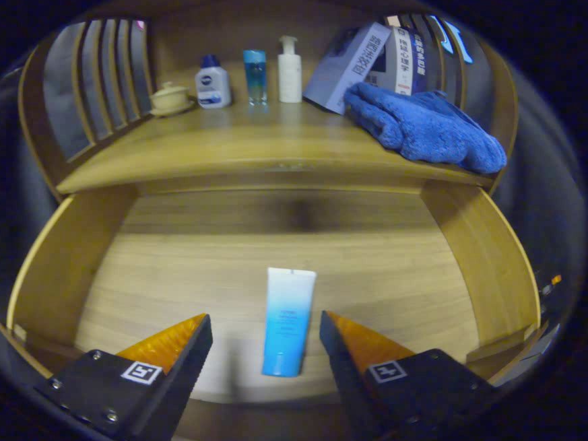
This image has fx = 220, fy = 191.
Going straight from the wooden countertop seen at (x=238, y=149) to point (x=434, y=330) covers 28.8 centimetres.
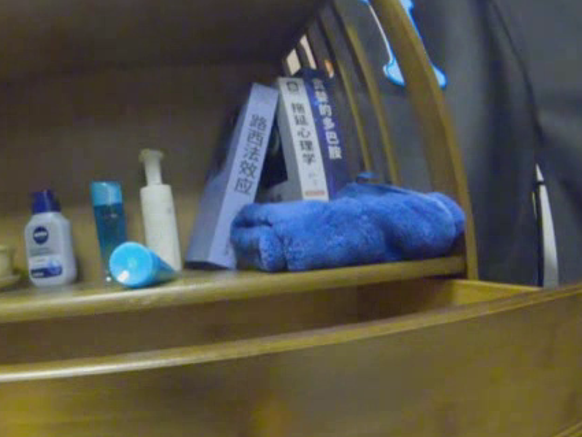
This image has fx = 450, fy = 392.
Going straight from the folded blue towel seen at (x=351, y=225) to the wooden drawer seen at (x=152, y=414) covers 23.0 centimetres.
